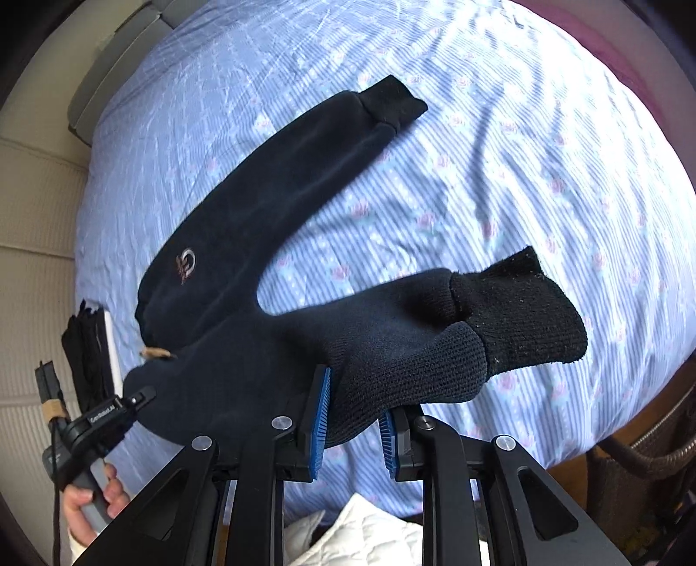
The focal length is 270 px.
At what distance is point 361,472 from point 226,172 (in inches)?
17.51

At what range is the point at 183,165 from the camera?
374 millimetres

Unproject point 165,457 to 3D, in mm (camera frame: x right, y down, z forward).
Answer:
(-386, 330, 380)

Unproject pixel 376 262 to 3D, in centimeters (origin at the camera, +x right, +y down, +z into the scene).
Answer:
(2.5, -3.7, 26.5)

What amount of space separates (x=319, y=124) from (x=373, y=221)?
13.3 cm

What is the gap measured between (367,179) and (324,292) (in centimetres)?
13.2

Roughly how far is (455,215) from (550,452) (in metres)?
0.286

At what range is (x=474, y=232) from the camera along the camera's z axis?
0.232 meters

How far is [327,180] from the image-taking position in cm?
27.2

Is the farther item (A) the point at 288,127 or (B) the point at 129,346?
(B) the point at 129,346

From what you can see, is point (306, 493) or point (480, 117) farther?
point (306, 493)

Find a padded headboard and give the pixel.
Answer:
[30, 270]

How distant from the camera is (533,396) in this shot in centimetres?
20.7

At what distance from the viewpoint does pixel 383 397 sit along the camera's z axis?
3.52 inches

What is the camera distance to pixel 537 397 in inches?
8.08

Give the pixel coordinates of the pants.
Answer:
(392,348)

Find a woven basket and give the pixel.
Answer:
(643, 457)

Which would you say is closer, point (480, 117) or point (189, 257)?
point (480, 117)

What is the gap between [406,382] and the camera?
0.089 m

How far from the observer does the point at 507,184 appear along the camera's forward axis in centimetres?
22.0
